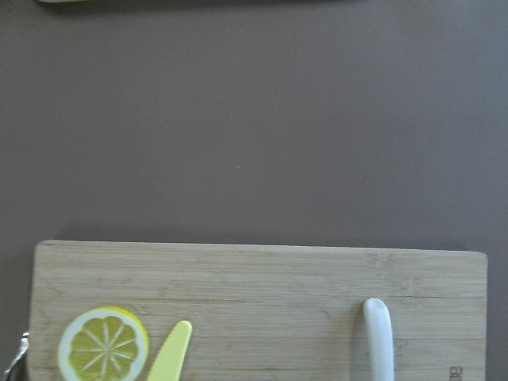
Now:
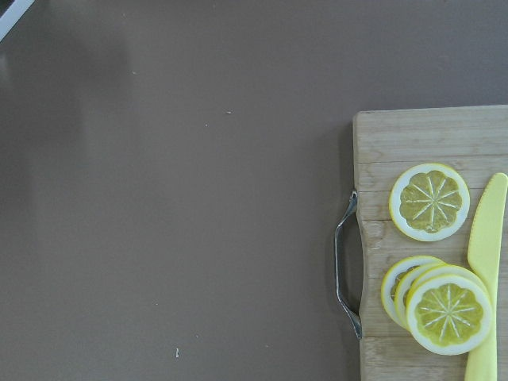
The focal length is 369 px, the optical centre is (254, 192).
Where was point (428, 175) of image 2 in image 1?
[104, 321]
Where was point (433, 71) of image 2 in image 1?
[141, 198]
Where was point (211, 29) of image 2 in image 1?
out of view
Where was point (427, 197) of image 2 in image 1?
[100, 346]
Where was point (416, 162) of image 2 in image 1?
[96, 304]
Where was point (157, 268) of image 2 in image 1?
out of view
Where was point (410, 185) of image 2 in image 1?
[83, 331]
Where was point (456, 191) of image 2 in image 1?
[133, 340]
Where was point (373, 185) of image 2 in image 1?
[46, 327]
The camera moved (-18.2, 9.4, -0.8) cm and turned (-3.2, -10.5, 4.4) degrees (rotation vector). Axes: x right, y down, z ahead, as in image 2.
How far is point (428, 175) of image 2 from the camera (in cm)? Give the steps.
Same point in image 1: (104, 321)
Lens distortion: small
Without the rotation = (104, 321) rotated by (3.2, 10.5, -4.4) degrees = (189, 300)
Disparity in x = 189 - 428 = -239 px
Pixels from centre = 189 - 254 = -65 px
Depth = (focal length * move right - pixels from centre * move ahead) / disparity = (369 * (-18.2) - (-65) * (-0.8)) / (-239) = (-6715.8 - 52) / (-239) = -6767.8 / (-239) = 28.3 cm
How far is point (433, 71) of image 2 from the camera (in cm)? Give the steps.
Same point in image 1: (141, 198)
Lens distortion: small
Without the rotation = (141, 198) rotated by (3.2, 10.5, -4.4) degrees = (212, 183)
Disparity in x = 212 - 433 = -221 px
Pixels from centre = 212 - 254 = -42 px
Depth = (focal length * move right - pixels from centre * move ahead) / disparity = (369 * (-18.2) - (-42) * (-0.8)) / (-221) = (-6715.8 - 33.6) / (-221) = -6749.4 / (-221) = 30.5 cm
